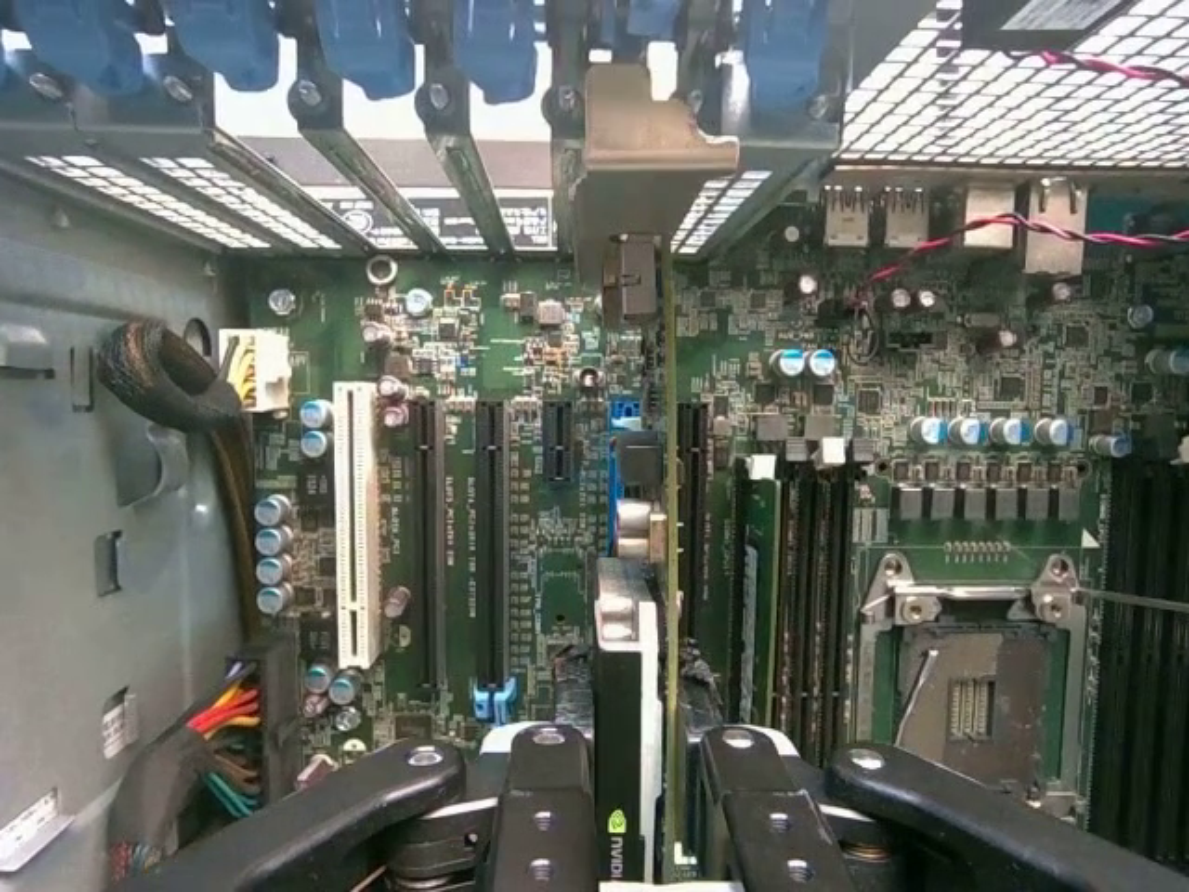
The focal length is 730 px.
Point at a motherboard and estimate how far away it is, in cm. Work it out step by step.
Pixel: (898, 445)
Edge pixels: (257, 456), (1106, 523)
Size in the image = √((1106 - 257)² + (523 - 456)²) = 852 px
True size ≈ 27.4 cm
Depth = focal length × true size / size in the image = 730 × 27.4 / 852 = 23.5 cm
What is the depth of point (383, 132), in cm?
12.2
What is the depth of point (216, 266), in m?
0.21
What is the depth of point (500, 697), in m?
0.22
